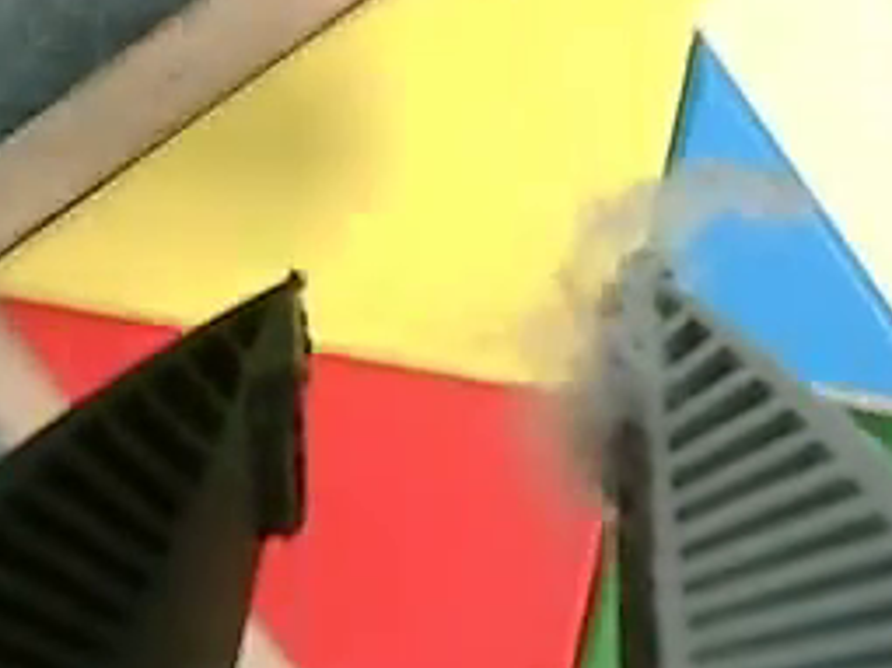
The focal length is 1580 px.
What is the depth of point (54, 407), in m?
0.175
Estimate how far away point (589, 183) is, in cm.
16.1
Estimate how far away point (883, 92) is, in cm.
16.1
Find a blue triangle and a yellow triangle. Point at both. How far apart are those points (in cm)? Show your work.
Blue triangle: pixel (781, 278), depth ~ 16.4 cm
Yellow triangle: pixel (425, 162), depth ~ 16.2 cm
Gap across the image ~ 3.9 cm
Depth gap = 16.4 - 16.2 = 0.2 cm
Total distance = sqrt(gap across the image**2 + depth gap**2) = sqrt(3.9**2 + 0.2**2) = 3.9 cm
